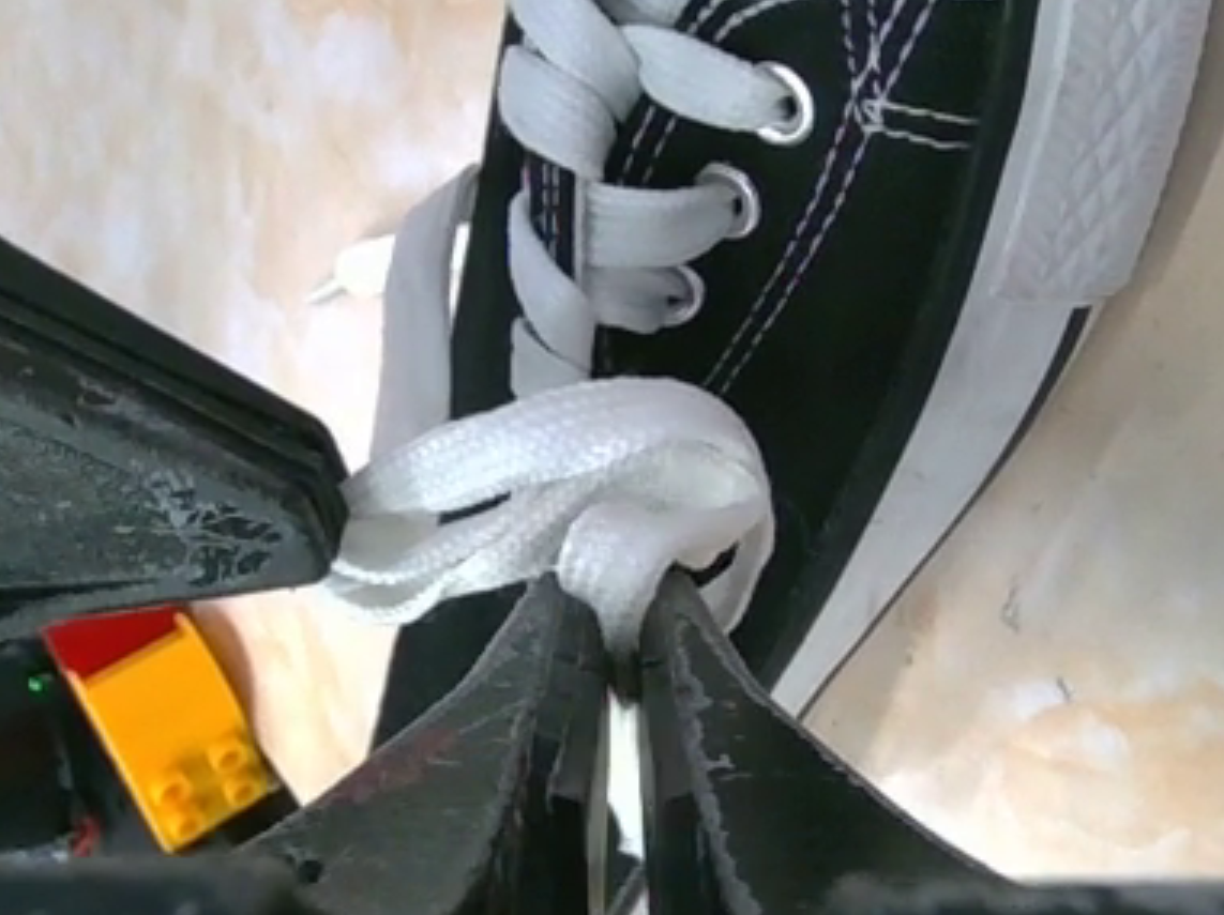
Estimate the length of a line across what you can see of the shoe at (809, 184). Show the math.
Actual span ≈ 7.5 cm
Opposite edges: (494, 98), (1130, 272)
Span in the image = sqrt((1130 - 494)^2 + (272 - 98)^2) = 659 px
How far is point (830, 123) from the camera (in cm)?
14.8
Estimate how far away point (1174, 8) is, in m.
0.136
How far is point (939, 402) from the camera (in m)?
0.154
